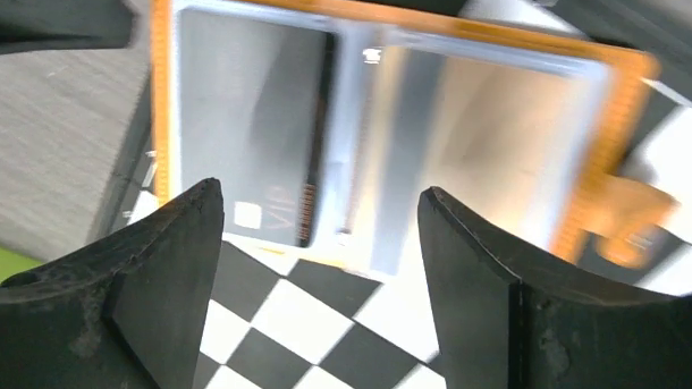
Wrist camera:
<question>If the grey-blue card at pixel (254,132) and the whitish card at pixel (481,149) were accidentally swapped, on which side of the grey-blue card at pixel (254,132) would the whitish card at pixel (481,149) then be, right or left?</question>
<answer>left</answer>
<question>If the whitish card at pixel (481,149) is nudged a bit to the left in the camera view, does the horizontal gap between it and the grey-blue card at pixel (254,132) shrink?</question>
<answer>yes</answer>
